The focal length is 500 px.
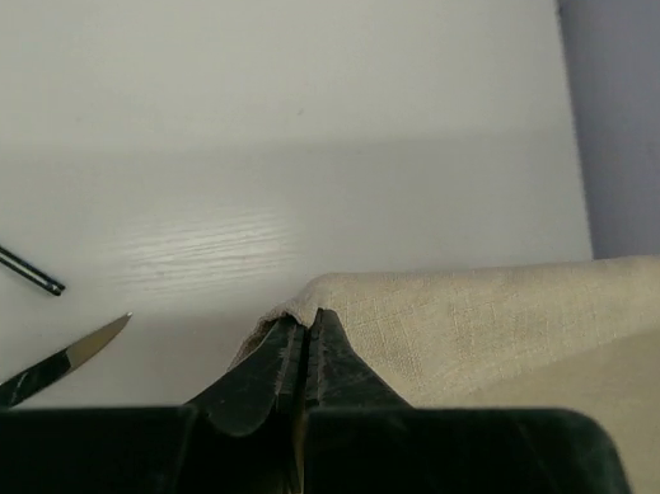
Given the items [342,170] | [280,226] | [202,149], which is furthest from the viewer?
[342,170]

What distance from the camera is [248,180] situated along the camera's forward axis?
415 mm

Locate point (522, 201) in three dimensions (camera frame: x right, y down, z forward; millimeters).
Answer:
(241, -57, 624)

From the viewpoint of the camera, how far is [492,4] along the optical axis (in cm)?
63.4

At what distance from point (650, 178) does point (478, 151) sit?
276 millimetres

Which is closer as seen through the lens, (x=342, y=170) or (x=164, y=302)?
(x=164, y=302)

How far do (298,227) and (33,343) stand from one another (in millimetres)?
218

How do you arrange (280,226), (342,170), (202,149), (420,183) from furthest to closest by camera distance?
(420,183)
(342,170)
(280,226)
(202,149)

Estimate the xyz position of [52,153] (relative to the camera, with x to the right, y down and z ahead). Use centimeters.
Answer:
(-18.7, -6.3, 33.5)

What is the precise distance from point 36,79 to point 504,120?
0.505m

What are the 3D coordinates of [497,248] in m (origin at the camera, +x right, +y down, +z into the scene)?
(0.199, 0.002, 0.589)

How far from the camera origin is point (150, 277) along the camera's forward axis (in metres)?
0.362

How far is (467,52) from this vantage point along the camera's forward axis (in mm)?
595

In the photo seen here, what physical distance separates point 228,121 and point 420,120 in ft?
0.729

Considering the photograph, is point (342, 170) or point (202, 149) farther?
point (342, 170)

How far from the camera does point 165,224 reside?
0.372 meters

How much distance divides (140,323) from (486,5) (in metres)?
0.558

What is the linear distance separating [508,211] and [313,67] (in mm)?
299

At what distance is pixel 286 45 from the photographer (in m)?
0.451

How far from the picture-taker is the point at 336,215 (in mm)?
461

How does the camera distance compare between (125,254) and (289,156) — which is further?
(289,156)

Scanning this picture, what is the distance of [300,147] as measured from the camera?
1.466ft

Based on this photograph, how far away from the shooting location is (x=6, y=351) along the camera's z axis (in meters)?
0.308
